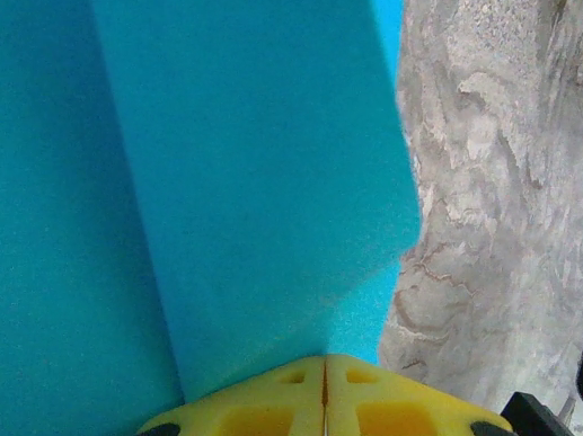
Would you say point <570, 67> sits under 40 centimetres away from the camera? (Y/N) Y.
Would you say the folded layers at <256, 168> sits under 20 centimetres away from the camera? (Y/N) Y.
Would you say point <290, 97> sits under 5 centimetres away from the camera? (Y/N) N.
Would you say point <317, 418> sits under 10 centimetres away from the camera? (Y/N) Y.
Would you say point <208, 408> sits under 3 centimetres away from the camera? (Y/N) N.
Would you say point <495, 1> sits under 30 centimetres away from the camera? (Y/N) Y.
